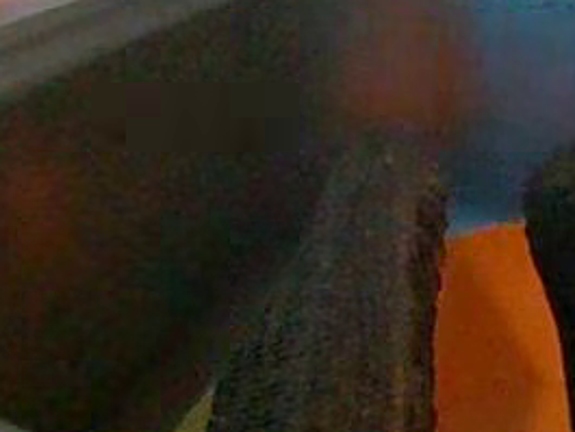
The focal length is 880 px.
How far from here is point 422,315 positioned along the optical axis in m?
0.070

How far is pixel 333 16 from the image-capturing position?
1.403 ft

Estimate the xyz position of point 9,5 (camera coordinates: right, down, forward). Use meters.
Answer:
(-0.111, -0.086, 0.367)

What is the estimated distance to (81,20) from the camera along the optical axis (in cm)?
34.7

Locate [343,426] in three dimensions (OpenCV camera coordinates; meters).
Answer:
(0.004, 0.014, 0.062)

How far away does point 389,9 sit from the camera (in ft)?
1.417

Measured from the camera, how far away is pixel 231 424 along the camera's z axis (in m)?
0.068

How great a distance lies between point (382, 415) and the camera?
2.46 inches

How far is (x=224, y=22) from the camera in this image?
387mm

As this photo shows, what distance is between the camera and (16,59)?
0.309 metres

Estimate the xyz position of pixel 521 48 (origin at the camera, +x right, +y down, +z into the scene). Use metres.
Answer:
(0.119, -0.084, 0.426)

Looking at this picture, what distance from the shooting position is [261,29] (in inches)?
15.98
